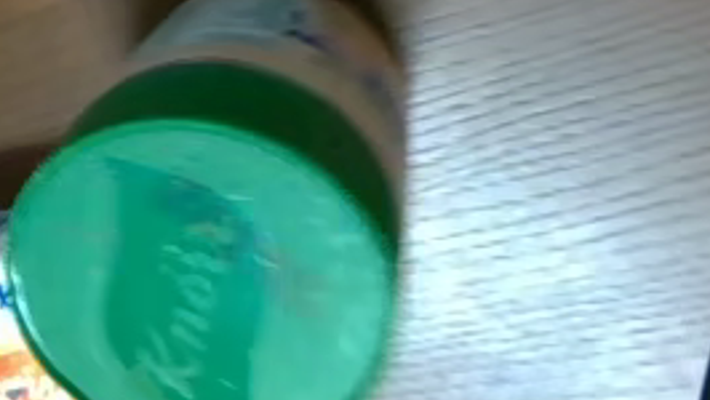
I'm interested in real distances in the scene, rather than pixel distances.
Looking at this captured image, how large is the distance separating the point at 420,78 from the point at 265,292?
0.085 metres

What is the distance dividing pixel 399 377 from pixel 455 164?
6.8 cm

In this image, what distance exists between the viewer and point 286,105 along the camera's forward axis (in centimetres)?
13.9

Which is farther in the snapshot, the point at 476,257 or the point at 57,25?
the point at 476,257

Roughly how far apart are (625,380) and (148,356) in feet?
0.478

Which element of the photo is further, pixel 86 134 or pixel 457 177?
pixel 457 177

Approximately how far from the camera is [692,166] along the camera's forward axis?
214mm

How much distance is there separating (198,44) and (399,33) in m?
0.063

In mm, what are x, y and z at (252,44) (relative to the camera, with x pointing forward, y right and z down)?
(152, -19, -28)

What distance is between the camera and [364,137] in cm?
14.9

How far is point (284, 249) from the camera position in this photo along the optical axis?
0.136 meters

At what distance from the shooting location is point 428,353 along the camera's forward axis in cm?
24.6

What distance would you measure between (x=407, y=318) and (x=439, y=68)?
72 millimetres

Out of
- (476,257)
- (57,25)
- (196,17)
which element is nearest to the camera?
(196,17)

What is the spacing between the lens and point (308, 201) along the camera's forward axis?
133 millimetres

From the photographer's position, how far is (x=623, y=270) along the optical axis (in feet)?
0.750

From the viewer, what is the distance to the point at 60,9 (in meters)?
0.205

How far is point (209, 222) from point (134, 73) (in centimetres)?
3.4

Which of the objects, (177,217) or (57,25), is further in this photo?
(57,25)

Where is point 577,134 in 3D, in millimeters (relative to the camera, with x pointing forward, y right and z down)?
(212, 52, -16)

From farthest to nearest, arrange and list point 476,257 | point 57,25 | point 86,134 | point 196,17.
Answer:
point 476,257 → point 57,25 → point 196,17 → point 86,134

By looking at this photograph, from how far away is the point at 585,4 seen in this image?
19.7 centimetres

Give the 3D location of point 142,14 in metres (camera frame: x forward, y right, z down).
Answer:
(0.204, -0.052, -0.045)
